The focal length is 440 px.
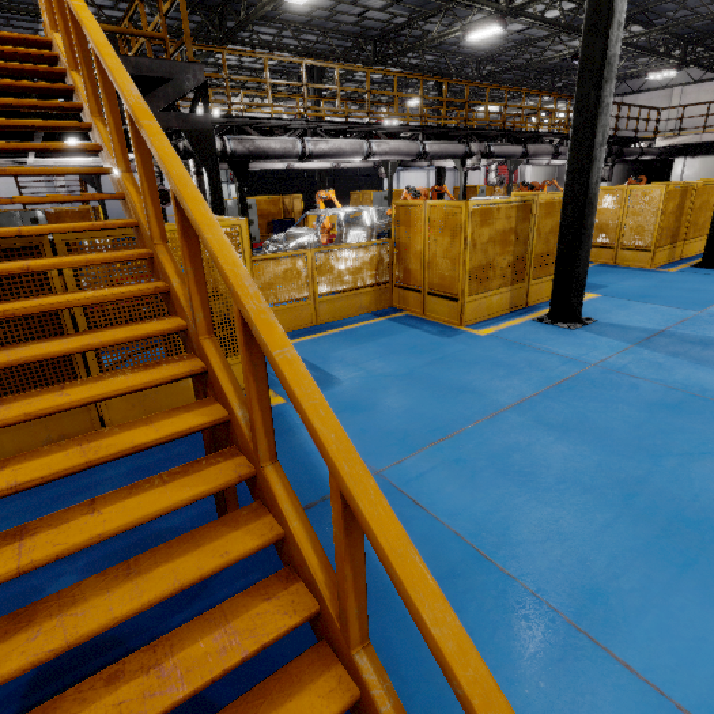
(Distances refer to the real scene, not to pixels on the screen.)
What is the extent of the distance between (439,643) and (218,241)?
1812 mm

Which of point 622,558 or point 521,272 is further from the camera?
point 521,272

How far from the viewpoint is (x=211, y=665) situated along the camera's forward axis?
1.77m

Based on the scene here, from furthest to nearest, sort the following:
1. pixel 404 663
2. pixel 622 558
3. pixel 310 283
1. pixel 310 283
2. pixel 622 558
3. pixel 404 663

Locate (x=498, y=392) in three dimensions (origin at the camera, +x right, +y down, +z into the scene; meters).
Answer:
(1.83, 0.45, 5.63)

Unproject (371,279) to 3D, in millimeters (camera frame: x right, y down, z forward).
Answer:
(319, -1651, 9185)

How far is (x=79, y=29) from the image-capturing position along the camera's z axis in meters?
3.59

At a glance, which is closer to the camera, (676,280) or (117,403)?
(117,403)

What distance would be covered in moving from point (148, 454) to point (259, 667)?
2.75m

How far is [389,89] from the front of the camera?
32106mm

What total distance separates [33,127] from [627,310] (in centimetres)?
966

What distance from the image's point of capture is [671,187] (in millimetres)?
11756

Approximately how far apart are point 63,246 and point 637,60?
35.2 m

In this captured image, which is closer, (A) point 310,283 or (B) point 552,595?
(B) point 552,595

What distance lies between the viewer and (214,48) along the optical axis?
367 inches

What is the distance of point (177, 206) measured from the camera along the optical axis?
2.35 meters

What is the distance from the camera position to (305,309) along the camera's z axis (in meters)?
8.43

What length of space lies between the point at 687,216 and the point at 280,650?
1588cm

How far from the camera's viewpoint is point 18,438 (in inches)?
178

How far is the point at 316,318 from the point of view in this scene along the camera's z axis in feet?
28.4

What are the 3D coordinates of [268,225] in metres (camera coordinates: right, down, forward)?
(-4.28, -6.42, 20.98)

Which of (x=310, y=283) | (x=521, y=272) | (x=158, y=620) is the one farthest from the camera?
(x=521, y=272)

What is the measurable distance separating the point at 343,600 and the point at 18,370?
14.7 ft
